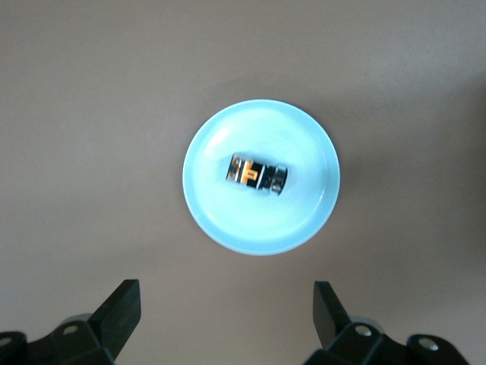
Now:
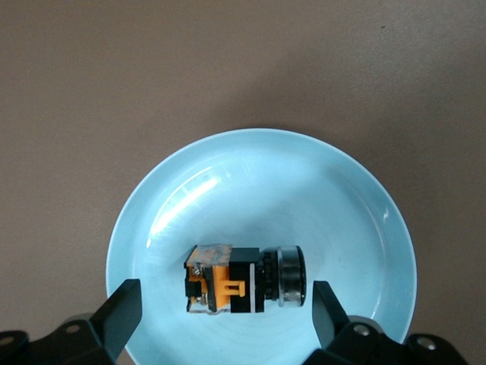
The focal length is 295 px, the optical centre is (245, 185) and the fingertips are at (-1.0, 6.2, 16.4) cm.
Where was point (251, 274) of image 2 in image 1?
[262, 170]
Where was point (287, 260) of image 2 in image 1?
[279, 172]
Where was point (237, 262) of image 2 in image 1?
[257, 163]
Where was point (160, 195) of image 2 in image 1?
[219, 125]
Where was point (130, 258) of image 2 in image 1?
[199, 151]
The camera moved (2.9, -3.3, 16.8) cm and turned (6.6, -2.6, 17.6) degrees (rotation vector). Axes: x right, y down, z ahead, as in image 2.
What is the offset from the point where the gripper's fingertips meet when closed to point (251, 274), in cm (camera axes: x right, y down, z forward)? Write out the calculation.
In image 1: (262, 170)
Lens distortion: small
Without the rotation = (262, 170) rotated by (-6.6, 2.6, -17.6) degrees = (275, 197)
Shift in y = 197 − 274 = -77 px
Pixels from centre = 197 − 185 = 12 px
Depth = (focal length × move down − pixels from centre × move ahead) ÷ shift = (295 × (-3.3) − 12 × 16.8) ÷ (-77) = (-973.5 − 201.6) ÷ (-77) = -1175.1 ÷ (-77) = 15.3 cm
Right of the camera = (x − centre x) × depth ÷ focal length = (251 − 245) × 15.3 ÷ 295 = 0.3 cm
Down from the camera = (y − centre y) × depth ÷ focal length = (274 − 185) × 15.3 ÷ 295 = 4.6 cm
Offset = (right, down, depth) − fingertips = (0.3, 4.6, 15.3) − (-1.0, 6.2, 16.4) = (1.3, -1.6, -1.1) cm
Between the fingers? maybe
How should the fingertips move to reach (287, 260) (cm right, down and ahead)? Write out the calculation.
In image 1: (279, 172)
Lens distortion: small
Without the rotation = (279, 172) rotated by (-6.6, 2.6, -17.6) degrees = (292, 194)
Shift in y = 194 − 260 = -66 px
Pixels from centre = 194 − 185 = 9 px
Depth = (focal length × move down − pixels from centre × move ahead) ÷ shift = (295 × (-3.3) − 9 × 16.8) ÷ (-66) = (-973.5 − 151.2) ÷ (-66) = -1124.7 ÷ (-66) = 17.0 cm
Right of the camera = (x − centre x) × depth ÷ focal length = (287 − 245) × 17.0 ÷ 295 = 2.4 cm
Down from the camera = (y − centre y) × depth ÷ focal length = (260 − 185) × 17.0 ÷ 295 = 4.3 cm
Offset = (right, down, depth) − fingertips = (2.4, 4.3, 17.0) − (-1.0, 6.2, 16.4) = (3.4, -1.9, 0.6) cm
Between the fingers? maybe
